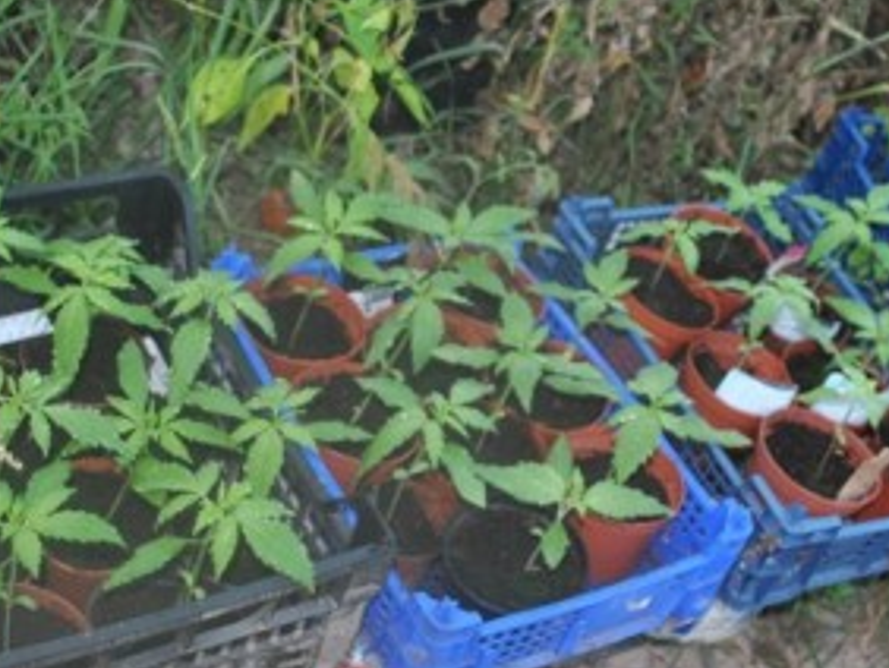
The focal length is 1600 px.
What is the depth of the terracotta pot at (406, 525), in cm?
230.5
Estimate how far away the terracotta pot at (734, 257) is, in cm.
287.3
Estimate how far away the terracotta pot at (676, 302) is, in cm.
275.6
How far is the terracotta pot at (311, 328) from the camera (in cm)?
243.2
